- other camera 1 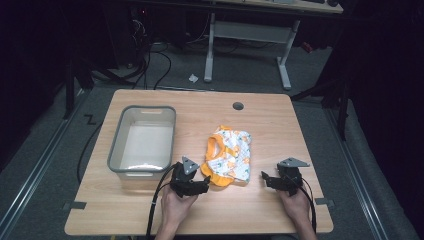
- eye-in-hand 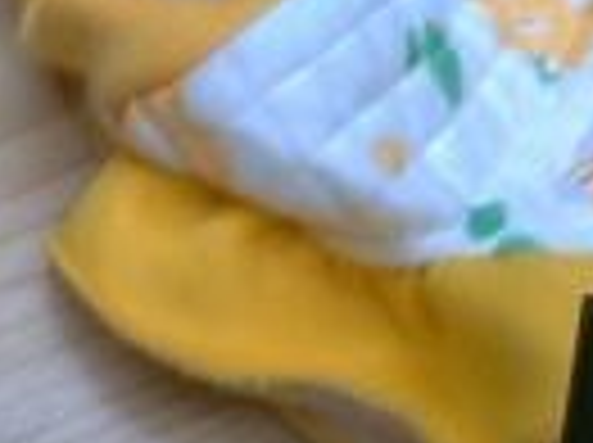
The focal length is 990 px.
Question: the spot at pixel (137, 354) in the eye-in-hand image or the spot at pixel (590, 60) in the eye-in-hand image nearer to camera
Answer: It's the spot at pixel (137, 354) in the eye-in-hand image.

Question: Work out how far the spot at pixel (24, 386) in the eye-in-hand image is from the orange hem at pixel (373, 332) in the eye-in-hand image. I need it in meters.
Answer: roughly 0.054 m

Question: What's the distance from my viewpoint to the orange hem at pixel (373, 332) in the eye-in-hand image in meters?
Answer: Roughly 0.152 m.

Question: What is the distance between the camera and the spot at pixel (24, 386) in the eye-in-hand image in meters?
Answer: I'd say 0.146 m.

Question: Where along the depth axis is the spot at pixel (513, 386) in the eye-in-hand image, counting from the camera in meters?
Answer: 0.131 m from the camera.

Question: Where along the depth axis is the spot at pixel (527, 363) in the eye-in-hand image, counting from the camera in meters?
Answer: Roughly 0.131 m from the viewpoint.

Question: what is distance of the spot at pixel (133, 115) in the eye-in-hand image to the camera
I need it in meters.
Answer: About 0.150 m from the camera.

